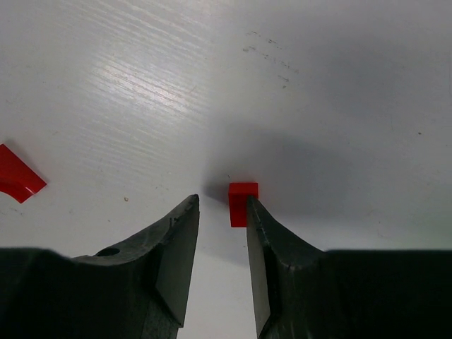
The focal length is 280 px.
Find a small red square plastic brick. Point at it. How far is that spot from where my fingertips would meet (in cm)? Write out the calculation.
Where the fingertips would meet: pixel (221, 202), depth ≈ 14.9 cm
Small red square plastic brick: pixel (241, 203), depth ≈ 15.3 cm
Forward = object depth − fingertip depth = 15.3 − 14.9 = 0.4 cm
Right of the fingertips ≈ 1.1 cm
Down from the fingertips ≈ 0.1 cm
Distance = √(forward² + right² + down²) = √(0.4² + 1.1² + 0.1²) = 1.2 cm
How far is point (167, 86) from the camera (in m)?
0.132
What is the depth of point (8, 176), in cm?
15.5
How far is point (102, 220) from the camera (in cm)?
17.7
